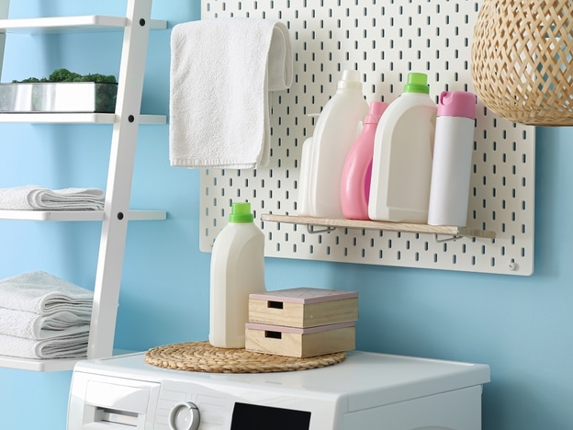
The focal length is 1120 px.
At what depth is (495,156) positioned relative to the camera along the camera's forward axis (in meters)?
2.07

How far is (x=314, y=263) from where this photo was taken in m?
2.32

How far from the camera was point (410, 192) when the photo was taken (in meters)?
2.05

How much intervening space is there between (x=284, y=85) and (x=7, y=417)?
113 cm

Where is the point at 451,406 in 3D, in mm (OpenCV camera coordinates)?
(285, 331, 1945)

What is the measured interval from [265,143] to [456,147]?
0.42m

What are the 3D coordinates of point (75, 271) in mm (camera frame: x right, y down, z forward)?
(-493, 132, 2635)

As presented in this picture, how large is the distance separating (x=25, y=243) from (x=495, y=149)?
1222 millimetres

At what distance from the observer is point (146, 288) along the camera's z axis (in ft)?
8.35

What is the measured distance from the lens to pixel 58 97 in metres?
2.39

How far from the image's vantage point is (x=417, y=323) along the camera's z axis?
86.4 inches

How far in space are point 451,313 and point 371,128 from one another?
388mm

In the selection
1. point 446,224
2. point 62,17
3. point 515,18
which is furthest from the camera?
point 62,17

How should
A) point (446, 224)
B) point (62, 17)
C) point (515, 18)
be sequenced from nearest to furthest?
point (515, 18)
point (446, 224)
point (62, 17)

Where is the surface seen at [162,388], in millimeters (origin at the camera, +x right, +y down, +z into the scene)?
(-206, 288, 1879)

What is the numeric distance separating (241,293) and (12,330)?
0.53 meters

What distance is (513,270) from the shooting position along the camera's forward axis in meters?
2.06

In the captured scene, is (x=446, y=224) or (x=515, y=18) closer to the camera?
(x=515, y=18)

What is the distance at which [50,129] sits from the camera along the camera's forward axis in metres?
2.67

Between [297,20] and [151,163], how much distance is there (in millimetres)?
492

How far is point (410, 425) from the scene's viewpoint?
184 cm

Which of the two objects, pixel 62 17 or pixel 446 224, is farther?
pixel 62 17

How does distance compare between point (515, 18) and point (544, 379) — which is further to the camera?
point (544, 379)
